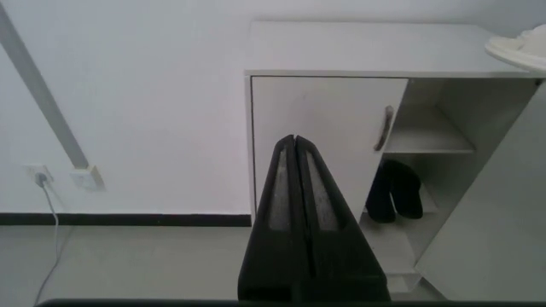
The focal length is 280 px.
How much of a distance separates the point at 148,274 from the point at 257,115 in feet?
2.664

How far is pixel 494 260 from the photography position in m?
0.647

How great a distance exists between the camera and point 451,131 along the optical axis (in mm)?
683

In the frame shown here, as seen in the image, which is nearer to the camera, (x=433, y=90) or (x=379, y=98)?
(x=379, y=98)

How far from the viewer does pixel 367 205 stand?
755 mm

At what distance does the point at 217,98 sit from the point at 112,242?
72.9 centimetres

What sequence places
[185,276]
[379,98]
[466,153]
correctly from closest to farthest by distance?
[379,98] < [466,153] < [185,276]

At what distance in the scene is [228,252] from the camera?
104.1cm

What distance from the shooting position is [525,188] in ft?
1.793

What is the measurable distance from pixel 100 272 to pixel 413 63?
113.4 centimetres

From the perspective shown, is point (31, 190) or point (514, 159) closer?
point (514, 159)

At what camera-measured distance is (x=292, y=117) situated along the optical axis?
477 mm

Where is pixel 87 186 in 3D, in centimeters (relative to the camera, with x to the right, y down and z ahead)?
(-62.4, 10.3, 95.1)

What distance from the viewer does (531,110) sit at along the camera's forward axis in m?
0.494

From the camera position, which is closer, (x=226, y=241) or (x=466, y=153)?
(x=466, y=153)

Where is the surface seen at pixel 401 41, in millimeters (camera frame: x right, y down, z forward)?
(253, -223, 542)

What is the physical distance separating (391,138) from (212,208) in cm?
69.2

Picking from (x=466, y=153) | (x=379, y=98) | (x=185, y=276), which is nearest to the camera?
(x=379, y=98)

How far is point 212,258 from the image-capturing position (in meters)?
1.024

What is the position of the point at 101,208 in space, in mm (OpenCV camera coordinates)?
(-638, 199, 1057)

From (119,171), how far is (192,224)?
338 mm

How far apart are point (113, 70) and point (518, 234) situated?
3.332ft

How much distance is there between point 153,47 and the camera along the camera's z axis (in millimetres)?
685
